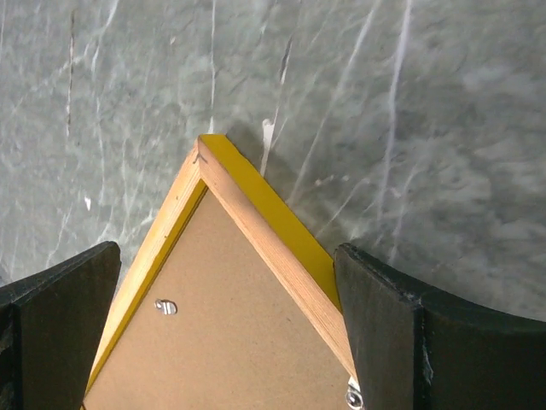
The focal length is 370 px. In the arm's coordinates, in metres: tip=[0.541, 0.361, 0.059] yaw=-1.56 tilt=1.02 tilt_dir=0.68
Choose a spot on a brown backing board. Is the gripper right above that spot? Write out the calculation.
Brown backing board: at (237, 354)
Where the gripper would land: (260, 241)
Offset right in the image ~ -0.026 m
Offset up in the image ~ -0.069 m
Image right, in the arm's axes = (cos(yaw), sin(yaw)) = (cos(-1.56), sin(-1.56)) = (0.011, -1.000)
Image up, in the arm's axes = (-sin(yaw), cos(yaw)) = (1.000, 0.011)
Move = offset right * image right + offset up * image up = -0.026 * (0.011, -1.000) + (-0.069) * (1.000, 0.011) = (-0.069, 0.025) m
Target = tip + move = (0.541, 0.361) + (-0.069, 0.025) = (0.472, 0.386) m
Length of the move = sqrt((-0.069)**2 + 0.025**2) = 0.073 m
Lined up (within 0.02 m)? 0.073 >= 0.02, so no
